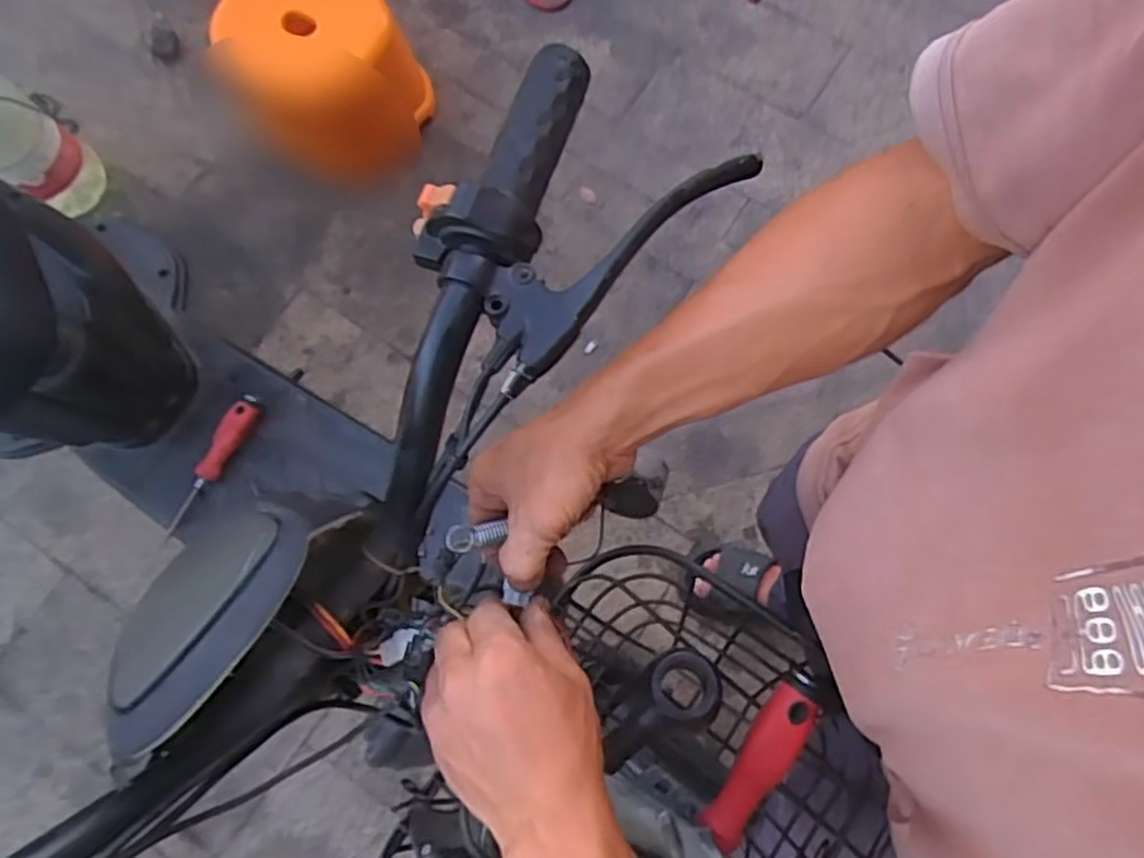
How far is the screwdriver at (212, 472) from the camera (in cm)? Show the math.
Edges: (260, 402), (167, 527)
True size parallel to the image plane ≈ 19.0 cm
Size in the image = √((260 - 167)² + (527 - 402)²) = 156 px
Focal length ≈ 760 px
Depth = focal length × true size / size in the image = 760 × 19.0 / 156 = 92.6 cm
